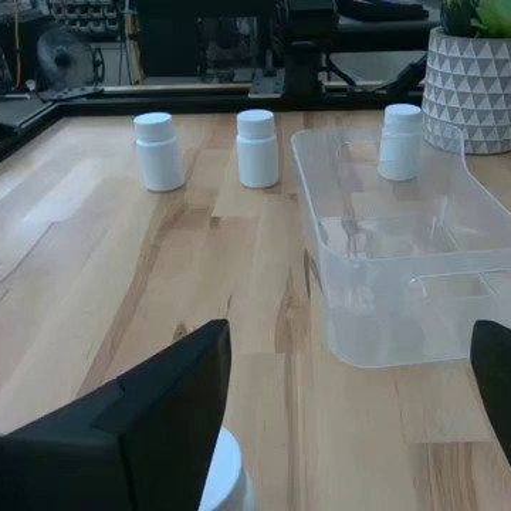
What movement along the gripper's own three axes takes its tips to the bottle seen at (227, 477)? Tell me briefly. You'd move 0.034 metres left, 0.047 metres down and 0.004 metres forward.
